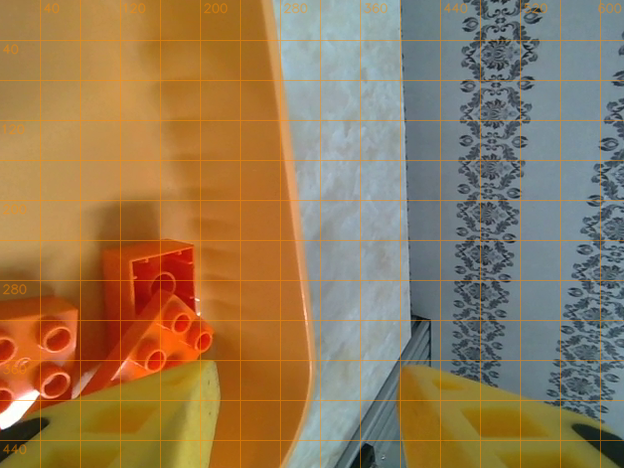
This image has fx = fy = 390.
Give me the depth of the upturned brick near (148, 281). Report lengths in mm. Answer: 154 millimetres.
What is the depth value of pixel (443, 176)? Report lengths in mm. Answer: 476 millimetres.
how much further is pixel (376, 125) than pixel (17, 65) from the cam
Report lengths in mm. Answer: 228 millimetres.
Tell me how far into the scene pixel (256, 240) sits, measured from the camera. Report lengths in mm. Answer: 174 millimetres.
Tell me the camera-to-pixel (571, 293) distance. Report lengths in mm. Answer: 459 millimetres.
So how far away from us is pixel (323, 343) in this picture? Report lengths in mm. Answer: 336 millimetres.
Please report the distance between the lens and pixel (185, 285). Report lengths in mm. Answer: 170 millimetres.
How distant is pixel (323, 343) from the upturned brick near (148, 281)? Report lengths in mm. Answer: 210 millimetres.
